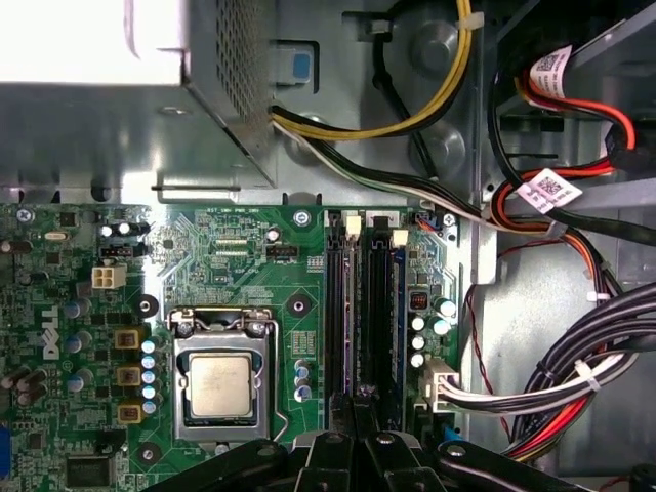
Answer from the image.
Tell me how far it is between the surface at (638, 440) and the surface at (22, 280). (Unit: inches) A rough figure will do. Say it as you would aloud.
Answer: Thirteen inches.
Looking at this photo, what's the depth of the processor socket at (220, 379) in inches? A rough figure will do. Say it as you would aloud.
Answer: Eight inches.
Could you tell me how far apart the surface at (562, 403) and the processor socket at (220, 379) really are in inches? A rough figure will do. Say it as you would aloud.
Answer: Six inches.
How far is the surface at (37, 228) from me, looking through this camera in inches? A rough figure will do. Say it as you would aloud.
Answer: Eight inches.
